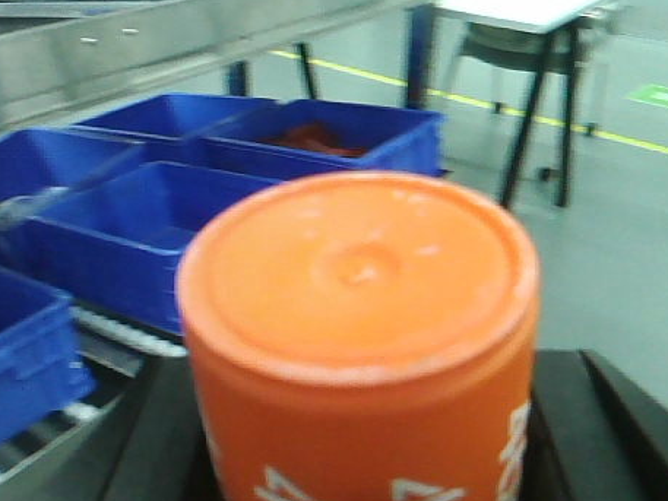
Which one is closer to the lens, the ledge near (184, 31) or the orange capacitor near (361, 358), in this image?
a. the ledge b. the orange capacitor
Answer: b.
